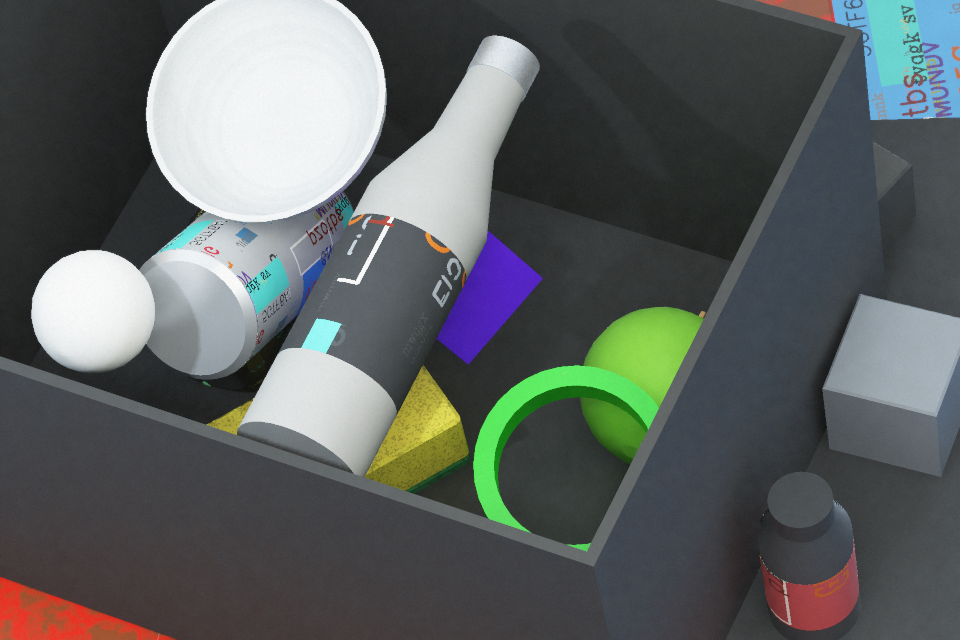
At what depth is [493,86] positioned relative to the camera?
1.852m

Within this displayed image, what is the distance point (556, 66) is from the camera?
6.371 feet

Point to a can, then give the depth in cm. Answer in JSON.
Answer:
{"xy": [235, 286], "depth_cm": 184.5}

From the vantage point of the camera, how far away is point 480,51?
1.866 m

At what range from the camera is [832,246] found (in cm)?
187.5

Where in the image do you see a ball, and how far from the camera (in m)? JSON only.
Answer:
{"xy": [93, 311], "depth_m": 1.817}

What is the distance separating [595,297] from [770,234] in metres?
0.254

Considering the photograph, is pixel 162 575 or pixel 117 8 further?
pixel 117 8

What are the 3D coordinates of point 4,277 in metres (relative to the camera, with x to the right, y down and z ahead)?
(-0.236, -0.021, 1.987)

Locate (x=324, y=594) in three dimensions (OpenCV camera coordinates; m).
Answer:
(-0.071, 0.125, 1.822)

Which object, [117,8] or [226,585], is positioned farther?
[117,8]

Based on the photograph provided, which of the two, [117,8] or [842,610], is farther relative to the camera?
[117,8]

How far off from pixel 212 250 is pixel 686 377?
0.834ft

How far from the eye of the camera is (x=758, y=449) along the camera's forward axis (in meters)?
1.858

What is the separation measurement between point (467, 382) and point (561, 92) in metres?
0.155

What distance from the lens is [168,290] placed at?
185.8cm

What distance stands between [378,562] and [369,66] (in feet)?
0.839

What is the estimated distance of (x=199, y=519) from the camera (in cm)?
181.5

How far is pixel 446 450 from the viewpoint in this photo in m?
1.953
